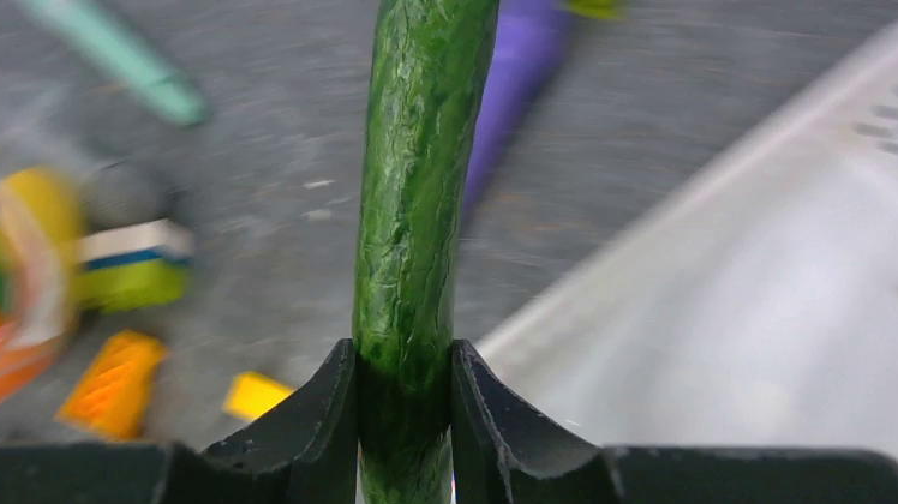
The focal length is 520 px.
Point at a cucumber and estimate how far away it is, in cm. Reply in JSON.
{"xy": [435, 33], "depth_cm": 11.1}
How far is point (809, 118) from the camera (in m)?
0.299
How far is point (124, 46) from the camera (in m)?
0.418
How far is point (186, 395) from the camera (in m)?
0.364
